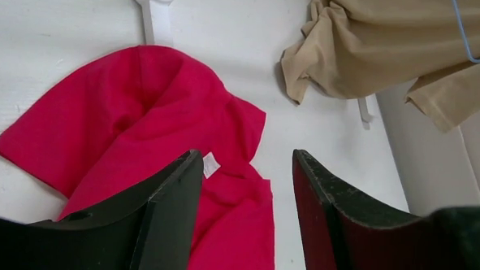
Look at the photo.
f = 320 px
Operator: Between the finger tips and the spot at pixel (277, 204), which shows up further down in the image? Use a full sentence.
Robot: In the image, the spot at pixel (277, 204) appears further down.
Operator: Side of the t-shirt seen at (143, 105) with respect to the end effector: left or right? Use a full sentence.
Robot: In this image, the t-shirt seen at (143, 105) sits on the gripper's left.
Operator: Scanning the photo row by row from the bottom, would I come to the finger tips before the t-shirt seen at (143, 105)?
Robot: Yes.
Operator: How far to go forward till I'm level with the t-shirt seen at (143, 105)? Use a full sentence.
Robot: In the pointing direction, the distance still to close between the jaws and the t-shirt seen at (143, 105) is 15.9 cm.
